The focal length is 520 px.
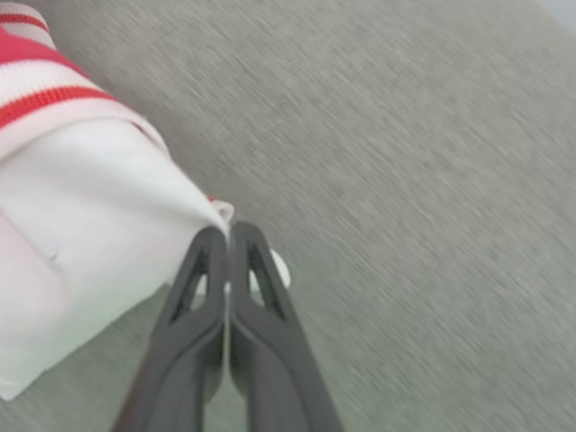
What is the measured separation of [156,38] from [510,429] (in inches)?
7.40

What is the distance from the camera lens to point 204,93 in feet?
0.636

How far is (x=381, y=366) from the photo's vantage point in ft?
0.621

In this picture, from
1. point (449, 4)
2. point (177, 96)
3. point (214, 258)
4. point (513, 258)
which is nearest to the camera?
point (214, 258)

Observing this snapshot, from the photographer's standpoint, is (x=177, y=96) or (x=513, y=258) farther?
(x=513, y=258)

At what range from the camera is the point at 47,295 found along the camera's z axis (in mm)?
113

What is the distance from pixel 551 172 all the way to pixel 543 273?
4.7 centimetres

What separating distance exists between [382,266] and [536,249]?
0.069 m

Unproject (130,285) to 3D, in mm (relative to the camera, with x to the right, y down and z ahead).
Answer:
(-34, 15, 112)

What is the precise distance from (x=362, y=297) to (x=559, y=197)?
0.348ft

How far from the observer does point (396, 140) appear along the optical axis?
21.7 cm

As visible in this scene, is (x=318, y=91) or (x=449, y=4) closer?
(x=318, y=91)

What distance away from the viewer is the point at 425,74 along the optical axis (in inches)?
9.24

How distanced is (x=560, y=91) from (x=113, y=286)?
0.237 metres

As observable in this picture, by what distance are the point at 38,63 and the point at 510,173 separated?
196 millimetres

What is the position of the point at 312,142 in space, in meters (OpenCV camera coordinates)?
(0.009, -0.028, 0.203)

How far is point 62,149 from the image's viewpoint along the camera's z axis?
0.095 meters

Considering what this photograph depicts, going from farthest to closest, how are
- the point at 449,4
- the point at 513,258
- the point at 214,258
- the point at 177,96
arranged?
the point at 449,4 → the point at 513,258 → the point at 177,96 → the point at 214,258

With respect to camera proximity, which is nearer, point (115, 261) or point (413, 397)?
point (115, 261)

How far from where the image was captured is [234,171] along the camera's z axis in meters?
0.189

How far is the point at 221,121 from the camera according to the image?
19.3 cm

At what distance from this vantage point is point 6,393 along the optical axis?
14.8 cm

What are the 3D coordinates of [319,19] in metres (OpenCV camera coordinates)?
(0.014, -0.085, 0.224)
